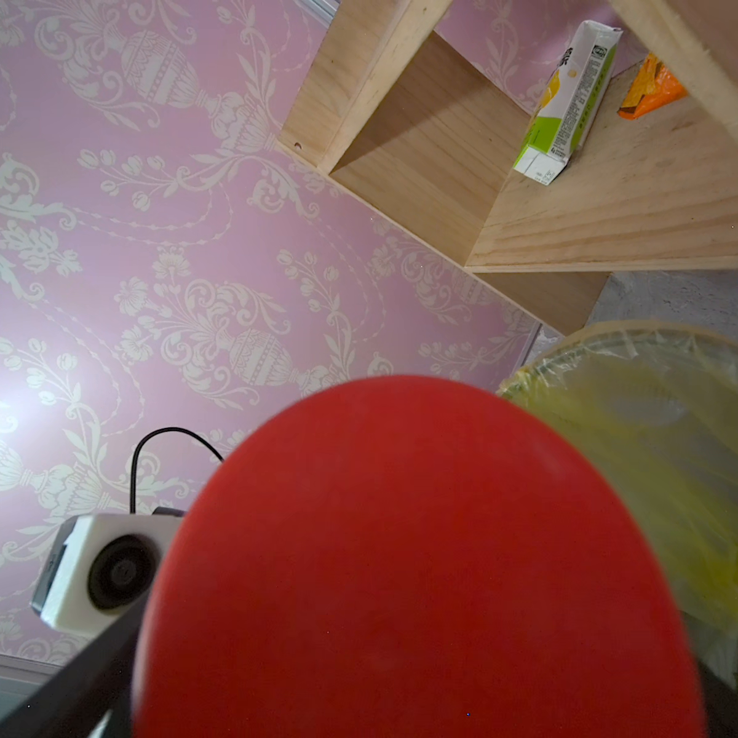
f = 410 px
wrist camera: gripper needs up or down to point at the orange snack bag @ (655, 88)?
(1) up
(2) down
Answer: (1)
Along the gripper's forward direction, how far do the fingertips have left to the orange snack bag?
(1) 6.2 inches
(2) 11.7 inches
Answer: (2)
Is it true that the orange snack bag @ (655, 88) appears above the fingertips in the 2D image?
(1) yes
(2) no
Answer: (1)
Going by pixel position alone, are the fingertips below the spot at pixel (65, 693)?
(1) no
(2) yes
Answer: (1)
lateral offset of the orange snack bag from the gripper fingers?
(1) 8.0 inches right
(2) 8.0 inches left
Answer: (1)
